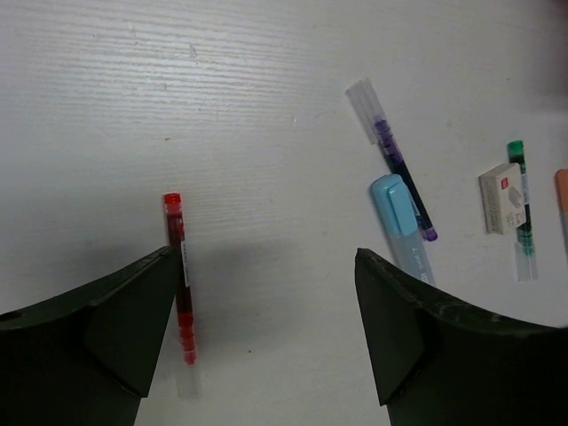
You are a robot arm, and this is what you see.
- the dark labelled pen near <361, 93> observed depth (inches): 9.5
- the red pen near <172, 199> observed depth (inches): 8.2
- the blue marker near <389, 191> observed depth (inches): 9.8
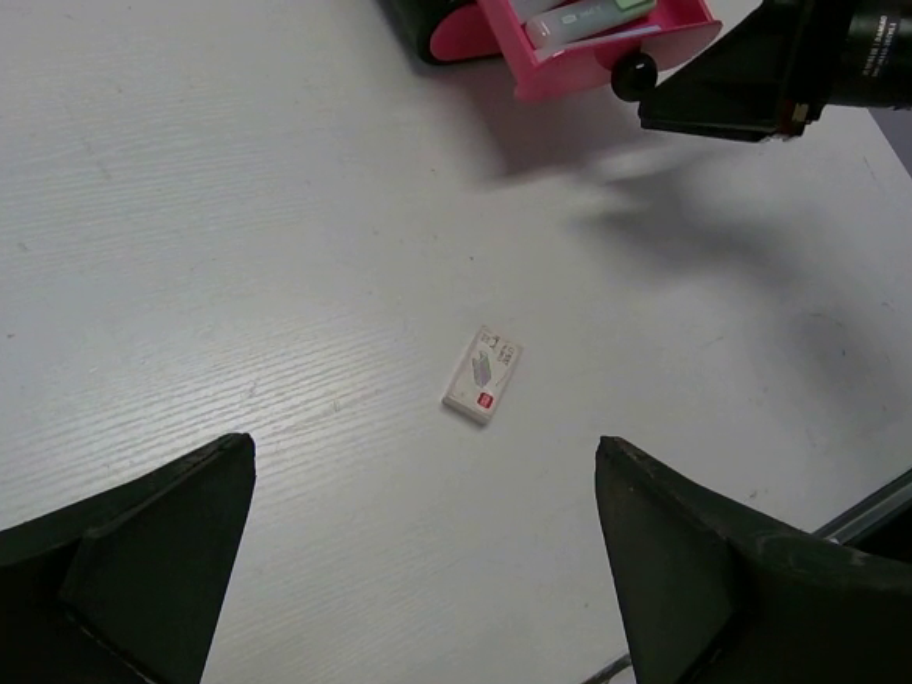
- the small white eraser block near <488, 365> observed depth (inches): 15.0
- the pale green marker near <557, 27> observed depth (inches): 15.7
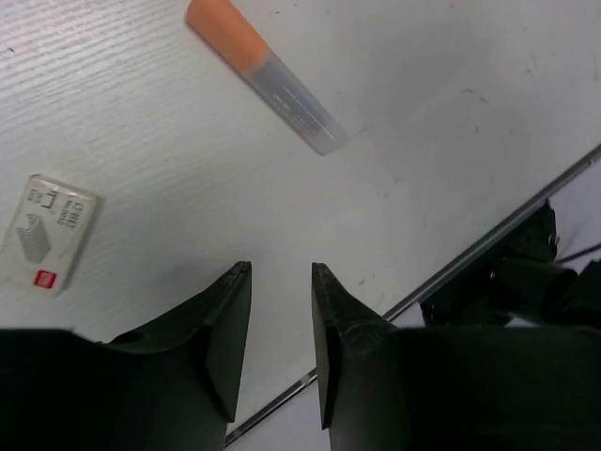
- the small white eraser block near <53, 216> observed depth (inches): 6.9
